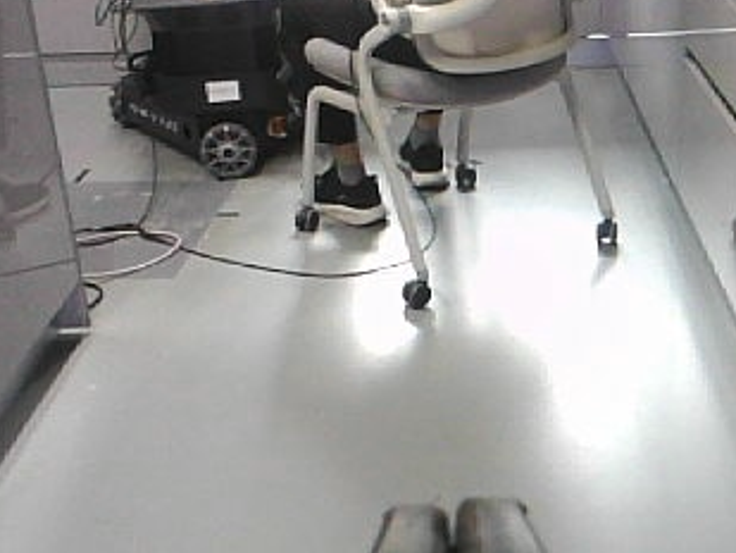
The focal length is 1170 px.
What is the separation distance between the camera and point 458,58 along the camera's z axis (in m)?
2.26

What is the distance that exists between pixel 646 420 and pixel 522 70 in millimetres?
804

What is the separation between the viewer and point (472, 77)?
2.29m

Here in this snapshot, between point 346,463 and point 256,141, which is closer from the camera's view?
point 346,463

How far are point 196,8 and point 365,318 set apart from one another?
3.508 feet

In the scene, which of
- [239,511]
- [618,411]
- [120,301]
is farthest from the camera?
[120,301]

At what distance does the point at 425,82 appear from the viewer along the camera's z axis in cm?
229.9

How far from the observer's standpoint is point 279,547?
1659 mm

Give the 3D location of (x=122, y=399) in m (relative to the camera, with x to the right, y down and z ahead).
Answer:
(-0.423, 0.214, 2.081)

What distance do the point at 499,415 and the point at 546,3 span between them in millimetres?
857

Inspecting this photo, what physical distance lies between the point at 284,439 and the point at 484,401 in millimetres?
339

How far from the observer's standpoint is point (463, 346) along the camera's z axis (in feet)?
7.09

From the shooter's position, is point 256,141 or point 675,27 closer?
point 675,27

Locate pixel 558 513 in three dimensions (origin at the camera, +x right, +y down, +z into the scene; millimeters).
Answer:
(272, 339, 1668)

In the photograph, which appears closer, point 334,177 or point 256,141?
point 334,177

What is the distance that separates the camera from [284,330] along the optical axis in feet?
7.49

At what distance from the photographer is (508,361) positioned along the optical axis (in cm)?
209.9

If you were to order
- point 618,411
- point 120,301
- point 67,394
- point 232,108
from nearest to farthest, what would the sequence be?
point 618,411, point 67,394, point 120,301, point 232,108

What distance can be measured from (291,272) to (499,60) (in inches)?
25.13

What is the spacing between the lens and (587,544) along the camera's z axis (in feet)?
5.24

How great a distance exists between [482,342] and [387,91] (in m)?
0.55

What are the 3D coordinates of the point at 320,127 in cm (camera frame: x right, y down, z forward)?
(-11.1, -34.8, 276.6)

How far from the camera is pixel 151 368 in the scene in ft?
7.15
